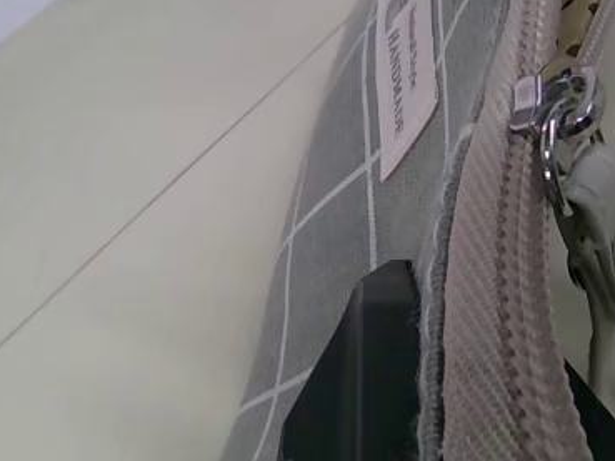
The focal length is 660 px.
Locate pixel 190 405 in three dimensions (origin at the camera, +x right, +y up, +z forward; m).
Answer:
(-0.031, -0.047, 0.182)

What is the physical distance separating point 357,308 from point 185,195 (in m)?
0.20

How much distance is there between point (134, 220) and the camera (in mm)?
267

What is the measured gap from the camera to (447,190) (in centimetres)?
7.7

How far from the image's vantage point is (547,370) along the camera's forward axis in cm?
6.1

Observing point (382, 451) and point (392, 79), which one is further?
point (392, 79)

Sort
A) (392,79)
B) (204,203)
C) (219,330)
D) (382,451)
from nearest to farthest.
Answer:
(382,451), (392,79), (219,330), (204,203)

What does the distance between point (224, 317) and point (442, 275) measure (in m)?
0.14

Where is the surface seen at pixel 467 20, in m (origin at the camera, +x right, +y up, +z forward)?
(0.027, 0.036, 0.109)

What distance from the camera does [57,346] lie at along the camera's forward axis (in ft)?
0.77

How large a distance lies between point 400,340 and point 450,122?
0.05 meters

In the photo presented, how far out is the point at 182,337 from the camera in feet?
0.67

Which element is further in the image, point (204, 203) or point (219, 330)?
point (204, 203)

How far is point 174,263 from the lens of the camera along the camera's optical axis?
235 millimetres

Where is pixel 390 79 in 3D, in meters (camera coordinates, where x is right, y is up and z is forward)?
(0.017, 0.031, 0.134)

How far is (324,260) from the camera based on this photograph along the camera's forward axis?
138 millimetres

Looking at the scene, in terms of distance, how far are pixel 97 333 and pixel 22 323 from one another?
4.4 centimetres

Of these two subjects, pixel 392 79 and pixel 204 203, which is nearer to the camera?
pixel 392 79

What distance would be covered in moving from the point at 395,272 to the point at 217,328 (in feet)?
0.41

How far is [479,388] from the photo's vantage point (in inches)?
2.41

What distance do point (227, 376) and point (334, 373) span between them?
0.12m

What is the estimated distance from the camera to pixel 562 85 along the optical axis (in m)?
0.07

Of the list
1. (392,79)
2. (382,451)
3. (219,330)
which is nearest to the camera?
(382,451)
